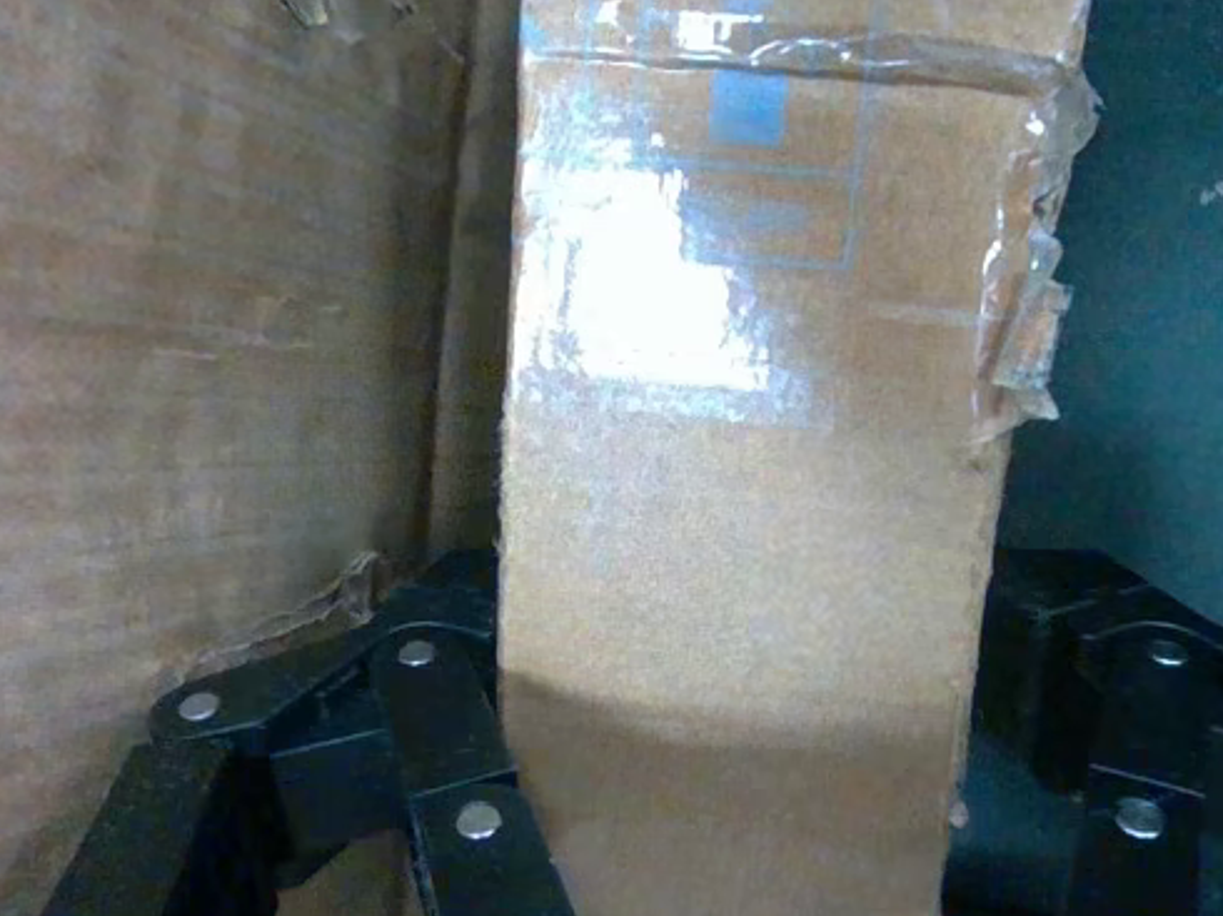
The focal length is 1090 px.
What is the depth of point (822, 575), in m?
0.120
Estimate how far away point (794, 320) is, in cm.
11.5
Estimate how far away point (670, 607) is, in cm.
12.2
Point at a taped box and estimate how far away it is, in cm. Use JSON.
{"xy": [755, 495], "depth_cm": 11.9}
